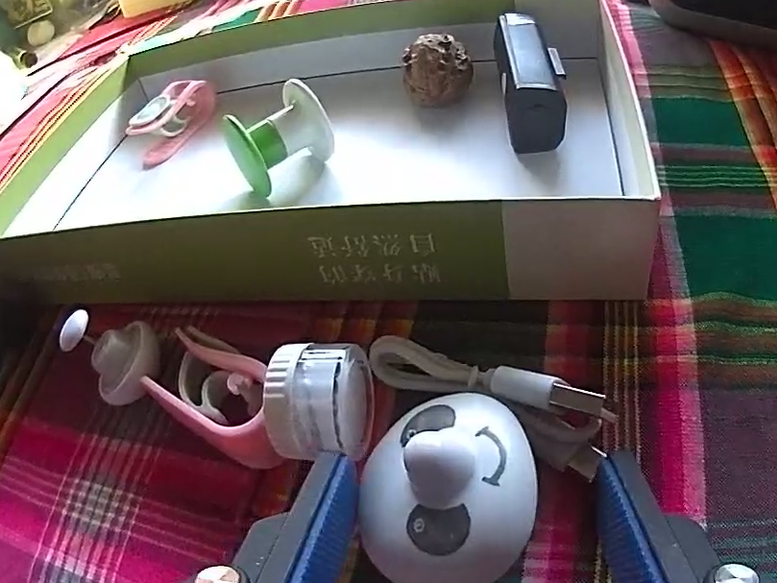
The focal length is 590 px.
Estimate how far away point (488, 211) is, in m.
0.135
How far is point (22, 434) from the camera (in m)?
0.150
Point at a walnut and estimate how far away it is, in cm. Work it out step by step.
Pixel: (438, 69)
Endpoints: (403, 70), (473, 70)
Size in pixels = 473 - 403 = 70 px
True size: about 2.7 cm
Depth = focal length * true size / size in pixels = 590 * 2.7 / 70 = 22.8 cm
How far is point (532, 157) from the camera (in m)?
0.199
